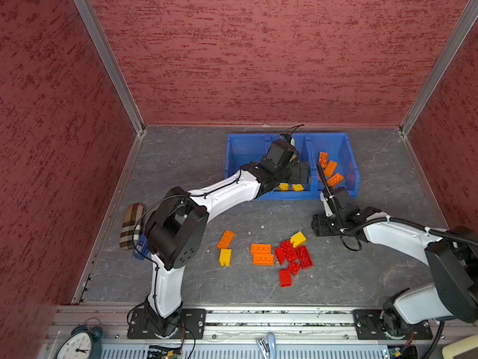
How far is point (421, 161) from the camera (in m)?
1.17
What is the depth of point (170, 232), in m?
0.52
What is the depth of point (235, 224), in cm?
95.1
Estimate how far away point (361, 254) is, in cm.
89.2
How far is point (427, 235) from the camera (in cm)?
51.1
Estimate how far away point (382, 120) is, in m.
1.25
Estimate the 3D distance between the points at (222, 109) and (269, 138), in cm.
28.0
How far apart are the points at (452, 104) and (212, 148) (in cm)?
91.1
